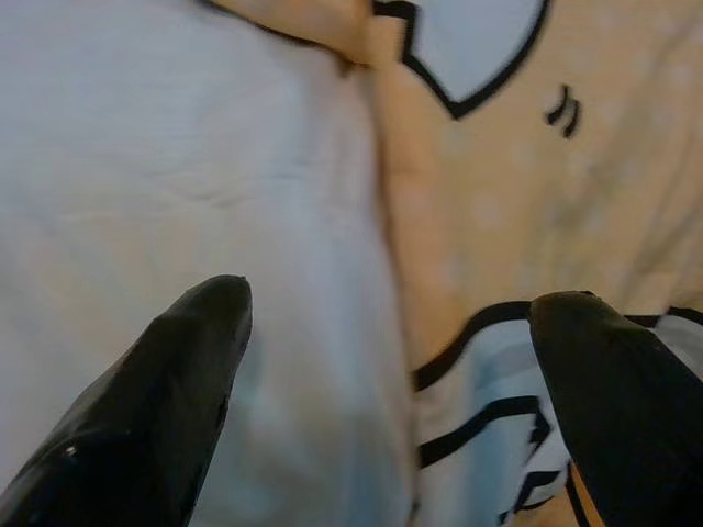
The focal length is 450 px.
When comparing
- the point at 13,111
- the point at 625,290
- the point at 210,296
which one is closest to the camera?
the point at 210,296

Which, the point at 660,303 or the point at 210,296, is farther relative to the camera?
the point at 660,303

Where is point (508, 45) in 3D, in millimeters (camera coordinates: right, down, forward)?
(59, -85, 170)

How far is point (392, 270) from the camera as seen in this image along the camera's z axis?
145mm

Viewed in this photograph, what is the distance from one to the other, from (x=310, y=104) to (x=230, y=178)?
0.162ft

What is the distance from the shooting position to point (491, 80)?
0.164 meters

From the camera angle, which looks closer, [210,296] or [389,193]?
[210,296]

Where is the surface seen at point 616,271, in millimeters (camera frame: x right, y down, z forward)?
(113, 3, 192)

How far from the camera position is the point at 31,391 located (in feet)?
0.355

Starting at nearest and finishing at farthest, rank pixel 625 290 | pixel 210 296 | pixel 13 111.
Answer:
pixel 210 296
pixel 13 111
pixel 625 290

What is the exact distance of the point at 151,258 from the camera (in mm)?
131

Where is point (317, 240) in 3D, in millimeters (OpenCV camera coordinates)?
(-13, -8, 151)

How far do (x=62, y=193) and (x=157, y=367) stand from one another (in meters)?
0.094

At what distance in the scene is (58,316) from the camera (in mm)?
117

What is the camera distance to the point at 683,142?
0.661 ft

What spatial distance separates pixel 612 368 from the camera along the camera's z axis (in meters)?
0.073

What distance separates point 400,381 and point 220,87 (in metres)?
0.127

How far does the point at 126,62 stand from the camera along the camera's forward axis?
0.162 meters

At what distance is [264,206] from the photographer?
0.150 m

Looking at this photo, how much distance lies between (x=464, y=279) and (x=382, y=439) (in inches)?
2.30

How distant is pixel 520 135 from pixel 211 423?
0.145 m

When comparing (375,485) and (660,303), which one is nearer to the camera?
(375,485)

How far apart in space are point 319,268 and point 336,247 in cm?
1.0
